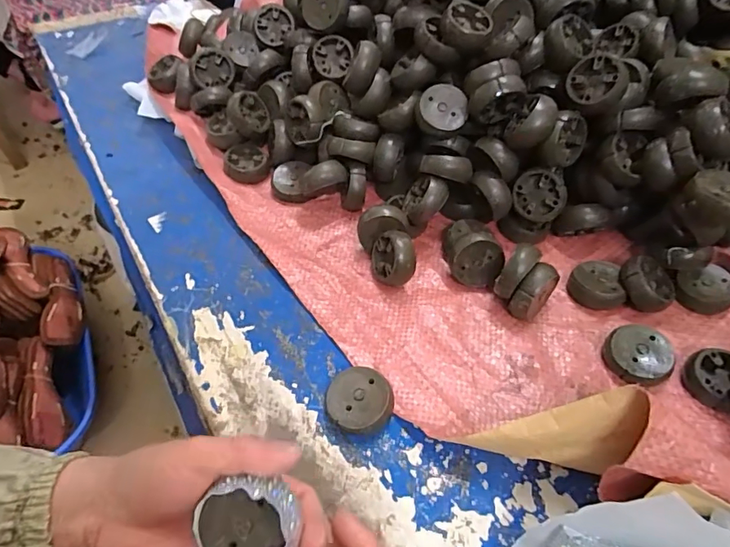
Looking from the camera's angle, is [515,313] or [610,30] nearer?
[515,313]

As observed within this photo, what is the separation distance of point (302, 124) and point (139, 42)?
460mm

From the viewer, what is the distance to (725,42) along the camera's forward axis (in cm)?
58.5

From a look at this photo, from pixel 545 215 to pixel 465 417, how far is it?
21.4 cm

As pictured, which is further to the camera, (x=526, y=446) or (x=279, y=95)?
(x=279, y=95)

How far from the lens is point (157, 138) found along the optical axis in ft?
2.01

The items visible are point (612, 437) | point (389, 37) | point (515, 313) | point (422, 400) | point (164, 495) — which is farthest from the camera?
point (389, 37)

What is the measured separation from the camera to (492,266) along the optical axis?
454mm

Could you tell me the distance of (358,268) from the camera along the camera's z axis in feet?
1.58

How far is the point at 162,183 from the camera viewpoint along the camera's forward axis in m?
0.56

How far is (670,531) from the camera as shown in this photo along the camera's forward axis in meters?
0.27

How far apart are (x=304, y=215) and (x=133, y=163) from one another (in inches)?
8.99

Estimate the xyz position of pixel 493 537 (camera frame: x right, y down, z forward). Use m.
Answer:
(0.087, 0.179, 0.328)

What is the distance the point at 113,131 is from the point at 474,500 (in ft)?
1.97

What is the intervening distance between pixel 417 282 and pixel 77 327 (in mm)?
854

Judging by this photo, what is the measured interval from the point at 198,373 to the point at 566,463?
292mm

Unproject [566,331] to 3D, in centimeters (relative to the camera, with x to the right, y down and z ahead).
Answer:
(18.1, 5.2, 43.3)

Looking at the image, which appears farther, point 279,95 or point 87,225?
point 87,225

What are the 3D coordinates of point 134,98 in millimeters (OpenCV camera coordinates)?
(-310, -235, 648)

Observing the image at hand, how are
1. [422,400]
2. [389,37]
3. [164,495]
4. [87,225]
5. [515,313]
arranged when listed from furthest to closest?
[87,225], [389,37], [515,313], [422,400], [164,495]

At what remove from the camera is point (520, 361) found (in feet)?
1.35

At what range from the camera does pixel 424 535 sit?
328 mm

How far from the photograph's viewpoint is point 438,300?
45.4 centimetres
